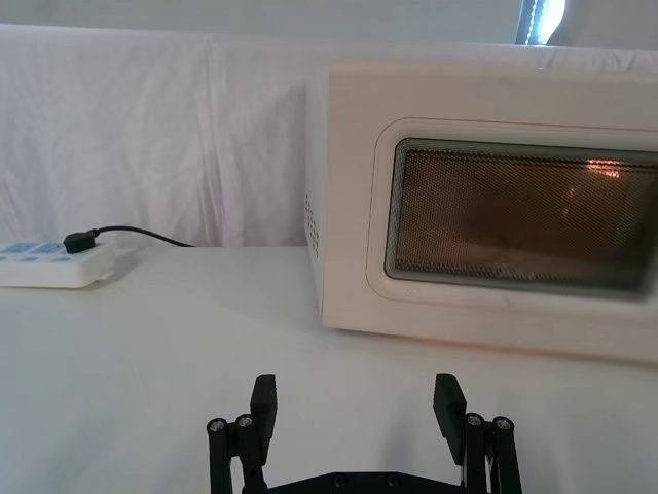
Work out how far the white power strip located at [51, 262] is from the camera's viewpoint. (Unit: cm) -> 47.0 cm
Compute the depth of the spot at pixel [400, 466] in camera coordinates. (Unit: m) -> 0.263 m
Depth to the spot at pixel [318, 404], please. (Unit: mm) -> 315 mm
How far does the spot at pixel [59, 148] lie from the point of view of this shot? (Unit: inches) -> 24.0 in
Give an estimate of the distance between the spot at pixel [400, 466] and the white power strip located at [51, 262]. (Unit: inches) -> 17.4 in
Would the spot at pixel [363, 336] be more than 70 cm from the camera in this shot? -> Nope
